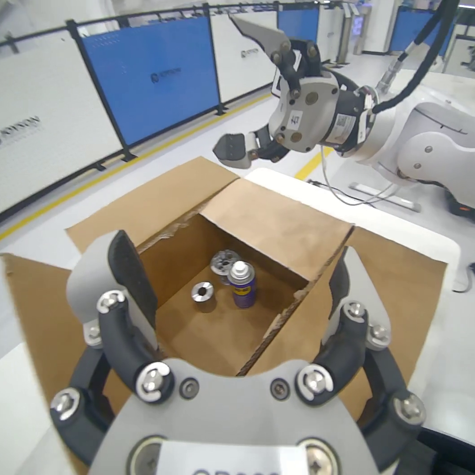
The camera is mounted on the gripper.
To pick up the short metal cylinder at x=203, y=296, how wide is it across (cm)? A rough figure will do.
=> 4 centimetres.
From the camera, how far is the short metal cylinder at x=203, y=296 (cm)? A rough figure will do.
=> 38 centimetres.
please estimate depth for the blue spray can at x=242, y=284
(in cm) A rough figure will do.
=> 34 centimetres.
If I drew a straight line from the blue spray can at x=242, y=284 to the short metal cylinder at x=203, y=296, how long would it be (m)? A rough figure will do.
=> 0.08 metres.
